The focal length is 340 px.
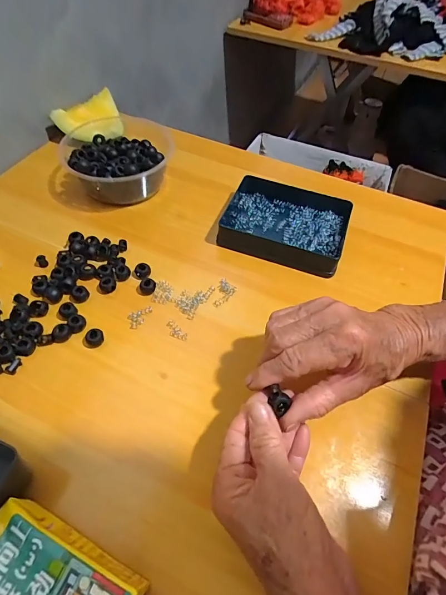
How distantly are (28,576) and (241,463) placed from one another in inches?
5.67

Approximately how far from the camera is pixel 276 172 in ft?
1.687

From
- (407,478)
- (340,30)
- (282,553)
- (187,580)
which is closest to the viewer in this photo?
(282,553)

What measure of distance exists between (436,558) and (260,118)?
4.867 feet

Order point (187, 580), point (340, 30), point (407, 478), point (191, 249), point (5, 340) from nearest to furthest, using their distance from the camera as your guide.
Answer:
point (187, 580) → point (407, 478) → point (5, 340) → point (191, 249) → point (340, 30)

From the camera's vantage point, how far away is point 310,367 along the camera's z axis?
0.784 feet

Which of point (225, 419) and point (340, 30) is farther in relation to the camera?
point (340, 30)

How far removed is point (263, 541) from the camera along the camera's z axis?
0.623 ft

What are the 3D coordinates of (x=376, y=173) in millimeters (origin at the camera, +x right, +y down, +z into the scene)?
(430, -347, 948)

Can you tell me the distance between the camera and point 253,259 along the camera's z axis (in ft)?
1.353

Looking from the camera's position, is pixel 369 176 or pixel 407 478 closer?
pixel 407 478

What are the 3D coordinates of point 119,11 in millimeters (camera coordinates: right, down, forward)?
(-195, -539, 640)

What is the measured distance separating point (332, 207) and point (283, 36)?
693 mm

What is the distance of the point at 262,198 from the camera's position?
0.464m

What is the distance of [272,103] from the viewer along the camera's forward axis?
130.9cm

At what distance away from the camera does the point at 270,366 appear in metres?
0.254

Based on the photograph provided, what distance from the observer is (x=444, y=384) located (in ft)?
1.028

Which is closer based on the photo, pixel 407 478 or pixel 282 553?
pixel 282 553

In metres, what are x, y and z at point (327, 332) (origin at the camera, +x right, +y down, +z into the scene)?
(0.074, 0.025, 0.239)

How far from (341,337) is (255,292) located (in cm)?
16.0

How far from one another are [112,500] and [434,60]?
1066mm

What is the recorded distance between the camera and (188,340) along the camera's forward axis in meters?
0.346

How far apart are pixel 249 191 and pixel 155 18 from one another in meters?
0.495
